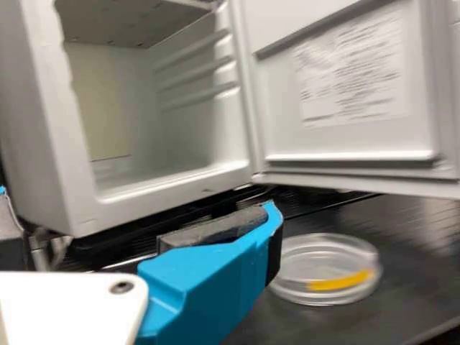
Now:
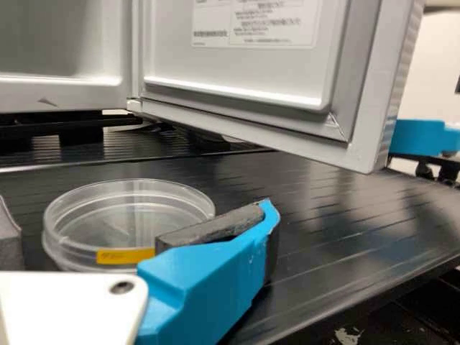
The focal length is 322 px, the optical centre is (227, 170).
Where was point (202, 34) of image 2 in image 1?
[310, 120]
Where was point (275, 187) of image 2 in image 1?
[403, 225]
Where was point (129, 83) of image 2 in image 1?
[252, 163]
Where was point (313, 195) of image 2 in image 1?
[439, 226]
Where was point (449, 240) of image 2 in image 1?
out of view
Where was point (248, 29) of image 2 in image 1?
[350, 111]
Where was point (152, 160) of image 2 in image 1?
[288, 220]
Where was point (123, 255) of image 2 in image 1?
[325, 283]
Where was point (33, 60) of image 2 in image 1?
[173, 159]
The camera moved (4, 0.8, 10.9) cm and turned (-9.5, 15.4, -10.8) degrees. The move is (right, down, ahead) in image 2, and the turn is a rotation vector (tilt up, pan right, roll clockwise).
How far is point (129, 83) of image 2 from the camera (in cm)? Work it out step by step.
Same point in image 1: (252, 163)
Lens distortion: small
Without the rotation = (252, 163) rotated by (9.5, -15.4, 10.8) degrees = (171, 105)
Disparity in x = 171 - 129 = 42 px
Pixels from centre = 171 - 227 = -56 px
Depth = (focal length * move right - pixels from centre * move ahead) / disparity = (322 * 4 - (-56) * 10.9) / 42 = (1288 - (-610.4)) / 42 = 1898.4 / 42 = 45.2 cm
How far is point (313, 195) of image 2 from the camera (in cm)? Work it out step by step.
Same point in image 1: (439, 226)
Lens distortion: small
Without the rotation = (439, 226) rotated by (9.5, -15.4, 10.8) degrees = (322, 195)
Disparity in x = 322 - 313 = 9 px, too small to triangulate
Depth by eye ~ 29.9 cm
